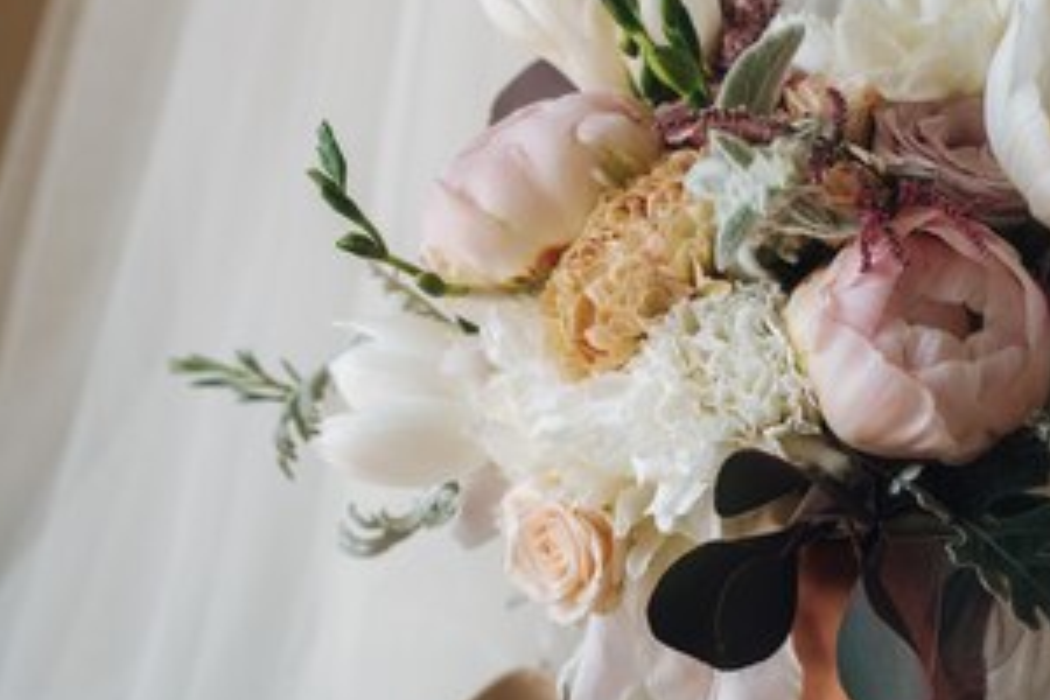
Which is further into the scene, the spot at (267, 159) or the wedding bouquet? spot at (267, 159)
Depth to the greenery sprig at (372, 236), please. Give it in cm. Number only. 106.0
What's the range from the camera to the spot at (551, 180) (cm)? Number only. 102.9
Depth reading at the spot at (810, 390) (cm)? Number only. 98.1
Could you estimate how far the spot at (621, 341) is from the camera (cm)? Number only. 100.2
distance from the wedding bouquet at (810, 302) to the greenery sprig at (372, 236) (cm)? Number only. 15.4
